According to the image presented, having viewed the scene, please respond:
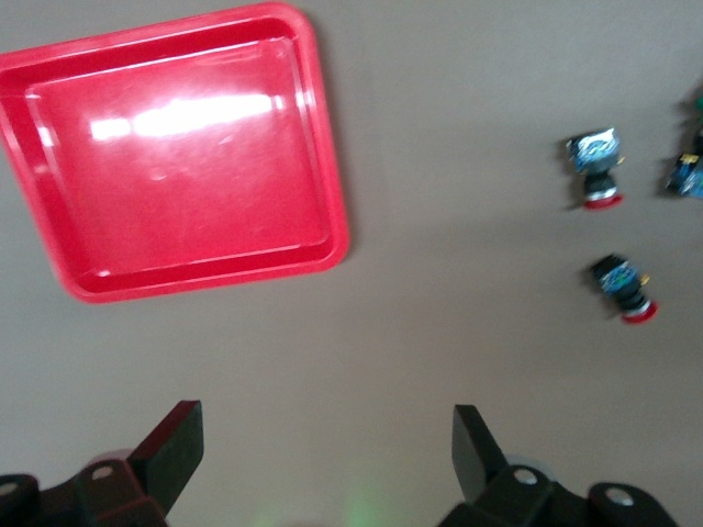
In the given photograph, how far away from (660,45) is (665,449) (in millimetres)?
506

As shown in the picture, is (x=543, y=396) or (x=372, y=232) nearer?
(x=372, y=232)

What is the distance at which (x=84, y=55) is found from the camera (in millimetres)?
405

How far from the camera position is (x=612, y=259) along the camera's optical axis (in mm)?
478

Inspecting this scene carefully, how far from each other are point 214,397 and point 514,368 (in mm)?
389

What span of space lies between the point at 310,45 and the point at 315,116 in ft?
0.208

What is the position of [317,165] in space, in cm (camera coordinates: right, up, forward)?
(-3.9, 10.9, 45.2)

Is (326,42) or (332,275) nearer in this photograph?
(326,42)

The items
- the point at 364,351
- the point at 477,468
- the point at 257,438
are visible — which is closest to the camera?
the point at 477,468

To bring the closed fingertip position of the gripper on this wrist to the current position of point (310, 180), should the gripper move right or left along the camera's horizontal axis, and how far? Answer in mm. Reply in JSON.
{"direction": "left", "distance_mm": 38}

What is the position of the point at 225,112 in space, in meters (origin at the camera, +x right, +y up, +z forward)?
(-0.135, 0.162, 0.442)

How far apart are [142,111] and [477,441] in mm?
465

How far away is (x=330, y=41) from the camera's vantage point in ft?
1.375

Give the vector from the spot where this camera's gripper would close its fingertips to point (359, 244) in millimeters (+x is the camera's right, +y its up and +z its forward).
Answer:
(16, 90, 323)

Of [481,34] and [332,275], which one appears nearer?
[481,34]

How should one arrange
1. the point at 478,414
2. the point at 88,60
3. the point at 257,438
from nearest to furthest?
the point at 478,414
the point at 88,60
the point at 257,438

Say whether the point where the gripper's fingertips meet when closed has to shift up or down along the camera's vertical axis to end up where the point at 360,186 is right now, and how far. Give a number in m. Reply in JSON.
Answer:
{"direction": "up", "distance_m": 0.152}

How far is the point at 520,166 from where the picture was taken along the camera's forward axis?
0.457 metres

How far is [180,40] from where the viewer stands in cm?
40.4

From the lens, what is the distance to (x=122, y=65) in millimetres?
427

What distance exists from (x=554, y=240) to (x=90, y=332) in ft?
1.872

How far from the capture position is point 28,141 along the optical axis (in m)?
0.443

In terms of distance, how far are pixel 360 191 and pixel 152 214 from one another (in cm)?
23.7

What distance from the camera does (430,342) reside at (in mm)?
526

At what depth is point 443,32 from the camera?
415mm

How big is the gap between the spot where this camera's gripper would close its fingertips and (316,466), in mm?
480

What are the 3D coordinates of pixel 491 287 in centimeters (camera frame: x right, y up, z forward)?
(16.1, -2.2, 50.2)
